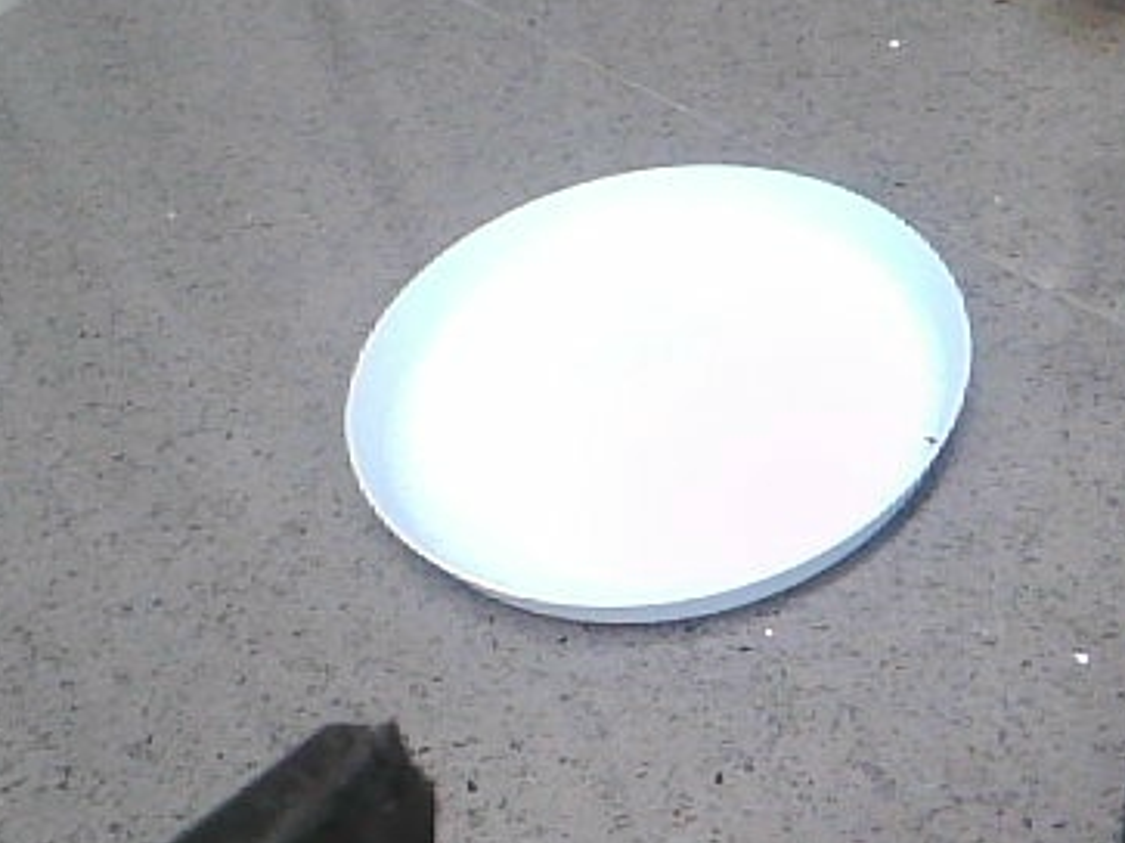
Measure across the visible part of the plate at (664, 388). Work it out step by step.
Physical size ≈ 18.1 cm
Opposite edges: (348, 446), (969, 343)
Apparent size = sqrt((969 - 348)^2 + (446 - 343)^2) = 629 px
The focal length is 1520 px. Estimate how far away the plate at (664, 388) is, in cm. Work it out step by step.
Depth = focal length * physical size / apparent size = 1520 * 18.1 / 629 = 43.7 cm
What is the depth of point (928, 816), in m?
0.354
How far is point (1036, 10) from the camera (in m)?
0.576
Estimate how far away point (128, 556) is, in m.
0.442
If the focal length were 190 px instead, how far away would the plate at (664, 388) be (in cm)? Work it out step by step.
Depth = focal length * physical size / apparent size = 190 * 18.1 / 629 = 5.5 cm
